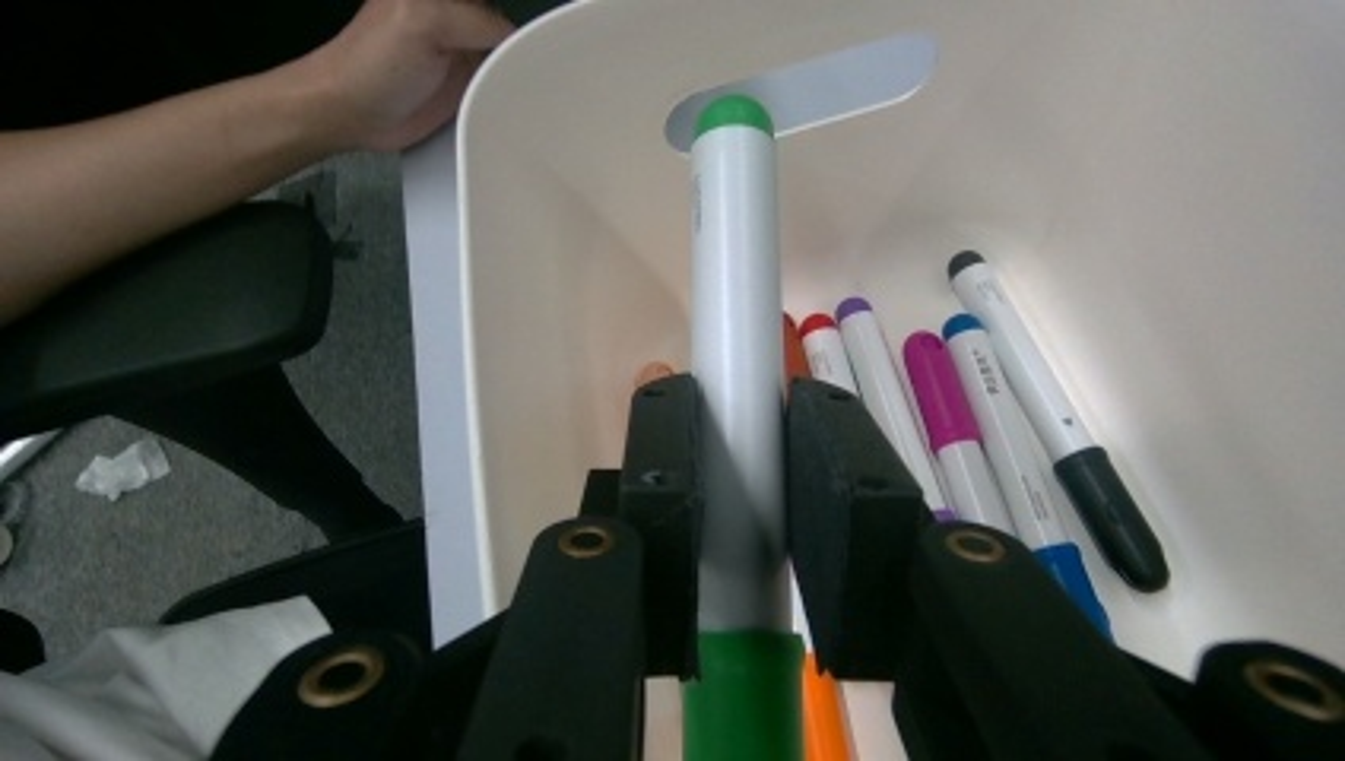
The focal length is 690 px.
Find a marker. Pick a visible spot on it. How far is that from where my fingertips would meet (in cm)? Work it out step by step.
Where the fingertips would meet: pixel (726, 421), depth ~ 11.2 cm
Marker: pixel (1108, 512), depth ~ 21.7 cm
Ahead = object depth - fingertip depth = 21.7 - 11.2 = 10.5 cm
Right of the fingertips ~ 13.0 cm
Down from the fingertips ~ 3.5 cm
Distance = sqrt(ahead**2 + right**2 + down**2) = sqrt(10.5**2 + 13.0**2 + 3.5**2) = 17.1 cm
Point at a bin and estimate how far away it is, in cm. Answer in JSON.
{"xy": [1108, 147], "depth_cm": 20.6}
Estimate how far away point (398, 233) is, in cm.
126.7
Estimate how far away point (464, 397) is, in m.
0.30
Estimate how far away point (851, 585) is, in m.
0.07
